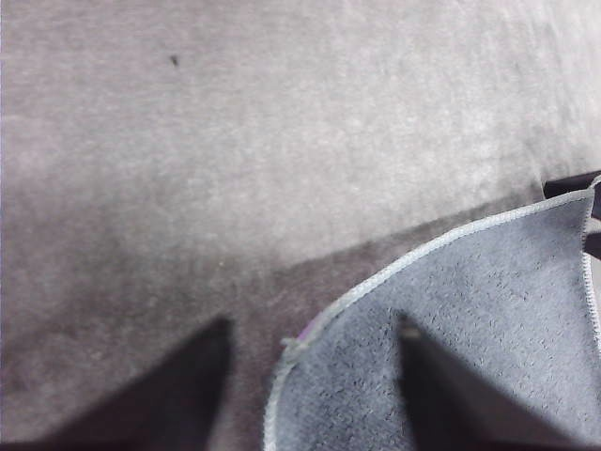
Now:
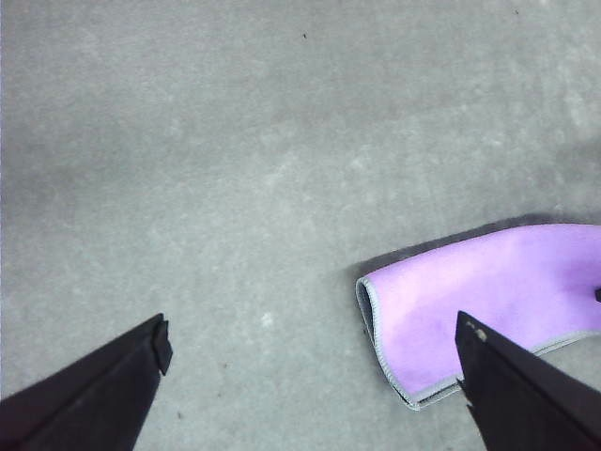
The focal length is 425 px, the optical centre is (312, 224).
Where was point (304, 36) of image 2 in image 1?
[172, 58]
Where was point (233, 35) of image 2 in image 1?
out of view
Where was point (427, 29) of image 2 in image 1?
[413, 78]
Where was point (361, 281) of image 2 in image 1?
out of view
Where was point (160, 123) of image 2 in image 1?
out of view
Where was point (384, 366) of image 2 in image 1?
out of view
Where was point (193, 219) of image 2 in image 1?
out of view
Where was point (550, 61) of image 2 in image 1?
[554, 144]
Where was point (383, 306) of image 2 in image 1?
out of view
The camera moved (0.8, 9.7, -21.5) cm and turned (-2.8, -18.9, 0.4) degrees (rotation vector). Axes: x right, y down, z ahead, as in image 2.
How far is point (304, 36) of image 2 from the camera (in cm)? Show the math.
Same point in image 1: (172, 58)
Lens distortion: small
With the camera's turn undone = (172, 58) rotated by (2.8, 18.9, -0.4) degrees = (315, 43)
Shift in x = 315 - 304 = 11 px
Pixels from centre = 315 - 312 = 3 px
Depth = (focal length · move right - pixels from centre · move ahead) / shift = (425 · 0.8 - 3 · (-21.5)) / 11 = (340 - (-64.5)) / 11 = 404.5 / 11 = 36.8 cm
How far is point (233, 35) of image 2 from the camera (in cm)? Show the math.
Same point in image 1: out of view, so can't triangulate
Depth ≈ 33.8 cm
